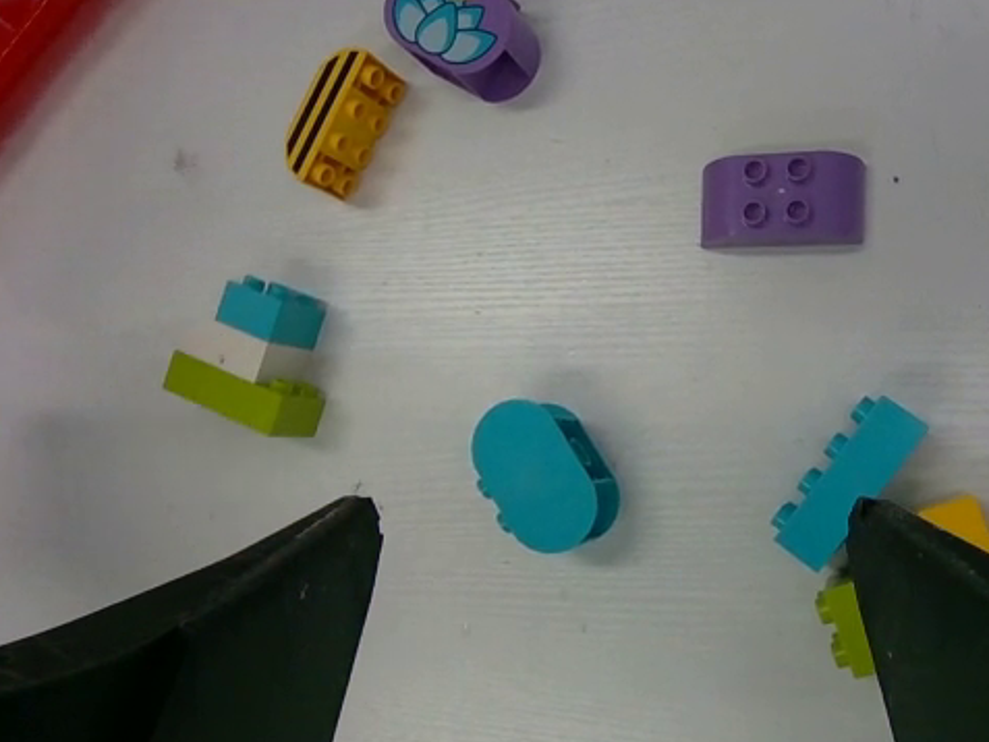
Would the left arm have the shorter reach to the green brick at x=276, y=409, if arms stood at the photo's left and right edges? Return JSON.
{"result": "yes"}

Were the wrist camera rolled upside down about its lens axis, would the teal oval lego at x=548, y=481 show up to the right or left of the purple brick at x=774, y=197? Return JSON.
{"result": "right"}

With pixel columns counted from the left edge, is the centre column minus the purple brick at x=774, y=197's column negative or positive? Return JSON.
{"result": "negative"}

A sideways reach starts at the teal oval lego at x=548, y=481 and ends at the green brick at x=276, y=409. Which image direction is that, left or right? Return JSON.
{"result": "left"}

